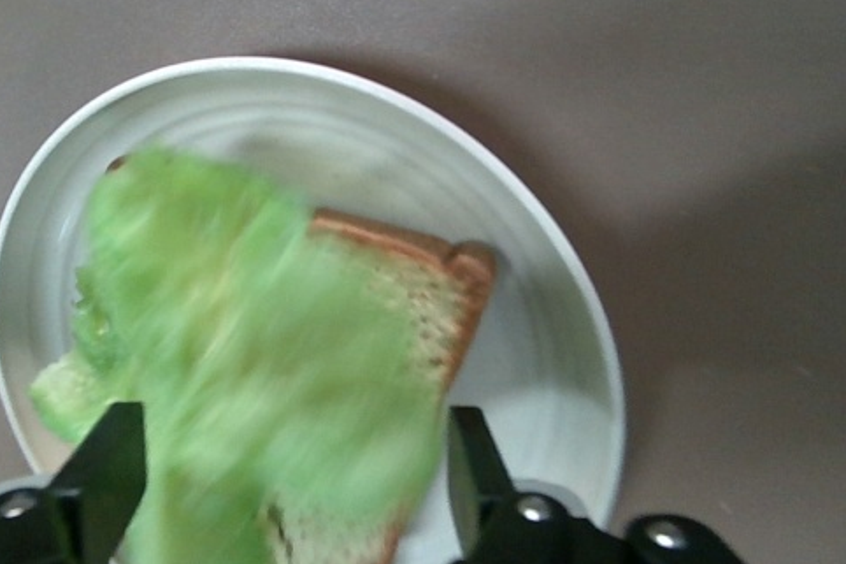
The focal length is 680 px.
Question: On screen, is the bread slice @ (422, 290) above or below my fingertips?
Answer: Above.

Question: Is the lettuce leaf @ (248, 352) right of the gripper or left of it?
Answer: Left.

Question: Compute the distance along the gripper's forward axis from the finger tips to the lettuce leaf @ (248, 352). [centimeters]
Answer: Around 2.2 cm.

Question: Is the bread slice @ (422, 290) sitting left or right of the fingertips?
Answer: Right.

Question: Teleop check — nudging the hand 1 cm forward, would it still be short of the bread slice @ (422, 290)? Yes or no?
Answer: Yes.

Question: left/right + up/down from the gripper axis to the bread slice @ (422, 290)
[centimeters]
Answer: Right 3.1 cm, then up 3.0 cm.

